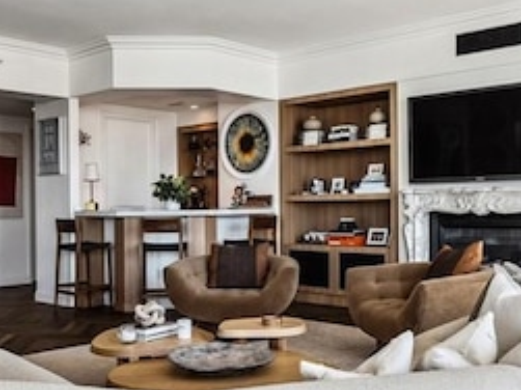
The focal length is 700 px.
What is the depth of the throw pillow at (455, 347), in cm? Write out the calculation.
Edge pixels: (422, 354), (498, 343)
Real span ~ 22.6 cm
Apparent span = sqrt((498 - 422)**2 + (354 - 343)**2) = 77 px
Depth = focal length * real span / apparent span = 700 * 22.6 / 77 = 205.5 cm
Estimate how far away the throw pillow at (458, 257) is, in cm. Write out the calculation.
Edge pixels: (429, 264), (484, 254)
Real span ~ 35.4 cm
Apparent span = sqrt((484 - 429)**2 + (264 - 254)**2) = 56 px
Depth = focal length * real span / apparent span = 700 * 35.4 / 56 = 442.5 cm
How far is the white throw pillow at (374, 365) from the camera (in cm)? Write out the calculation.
Edge pixels: (302, 377), (414, 346)
Real span ~ 32.2 cm
Apparent span = sqrt((414 - 302)**2 + (377 - 346)**2) = 116 px
Depth = focal length * real span / apparent span = 700 * 32.2 / 116 = 194.3 cm
